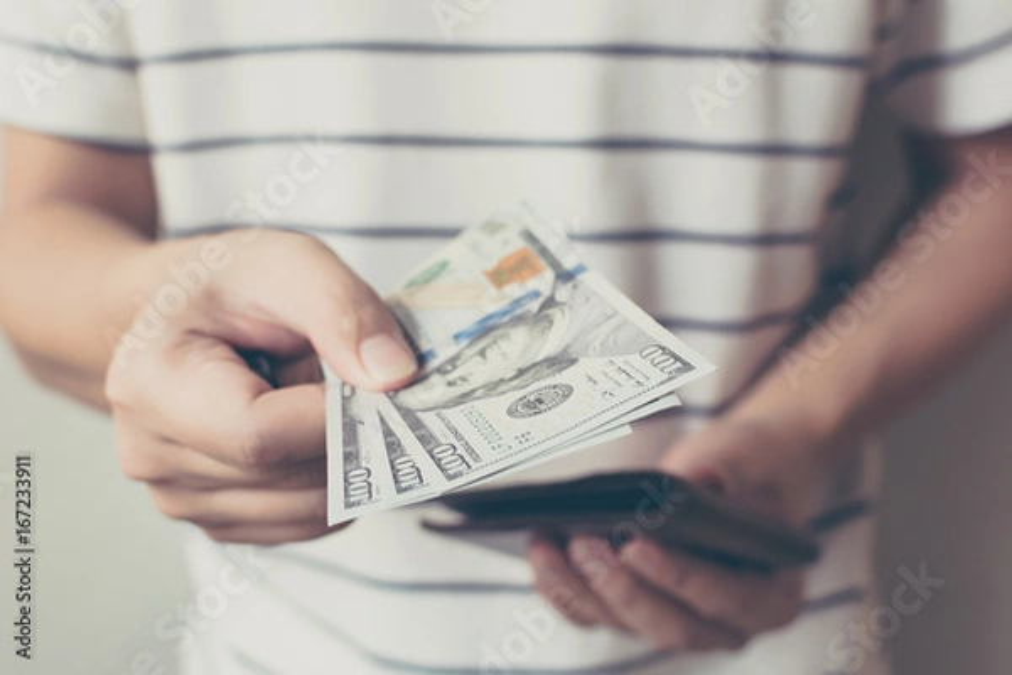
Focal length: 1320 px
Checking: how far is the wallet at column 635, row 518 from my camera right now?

20.8 inches.

